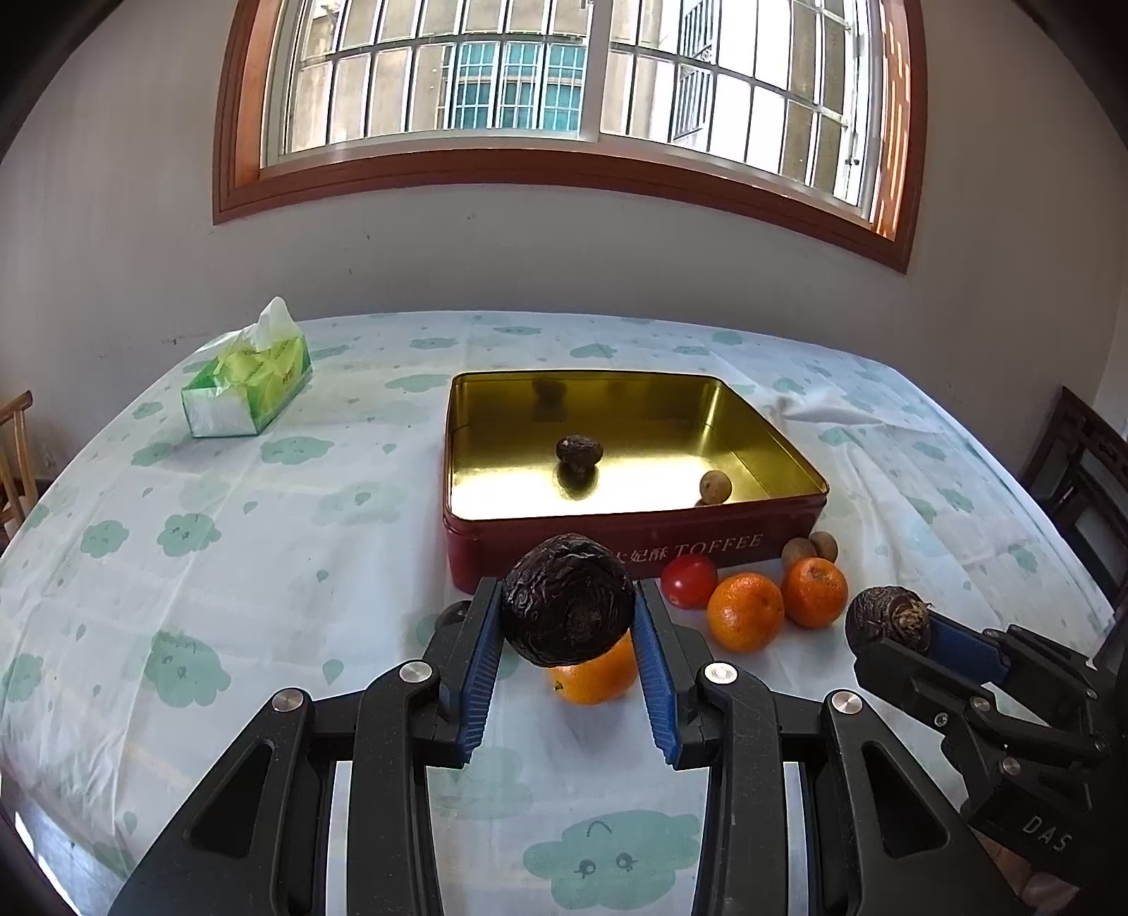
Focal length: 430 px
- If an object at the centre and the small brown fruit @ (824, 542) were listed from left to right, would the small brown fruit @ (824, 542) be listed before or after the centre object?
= after
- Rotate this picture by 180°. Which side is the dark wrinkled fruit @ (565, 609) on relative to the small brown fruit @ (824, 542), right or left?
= right
